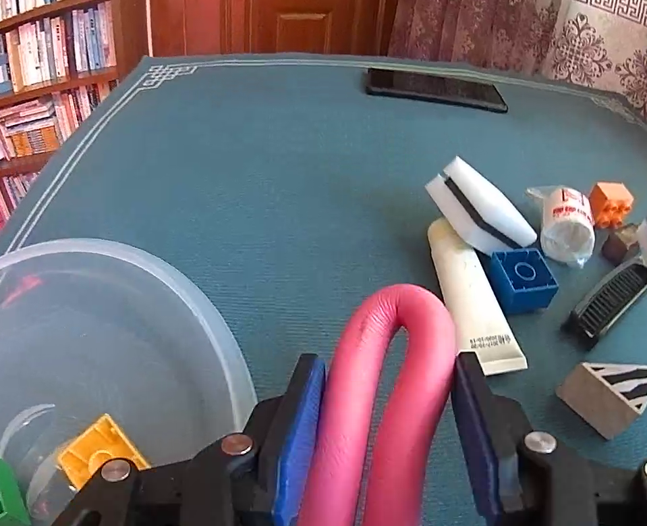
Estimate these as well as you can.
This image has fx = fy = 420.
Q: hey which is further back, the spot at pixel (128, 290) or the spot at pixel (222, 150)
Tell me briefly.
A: The spot at pixel (222, 150) sits farther back.
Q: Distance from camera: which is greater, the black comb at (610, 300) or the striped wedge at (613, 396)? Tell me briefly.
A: the black comb
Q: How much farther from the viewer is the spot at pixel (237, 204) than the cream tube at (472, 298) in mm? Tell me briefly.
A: My estimate is 80 millimeters.
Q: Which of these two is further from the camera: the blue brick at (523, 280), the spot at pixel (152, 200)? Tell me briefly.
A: The spot at pixel (152, 200), it's more distant.
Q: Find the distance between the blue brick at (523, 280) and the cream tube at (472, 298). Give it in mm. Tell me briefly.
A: Around 34 millimeters, point to point.
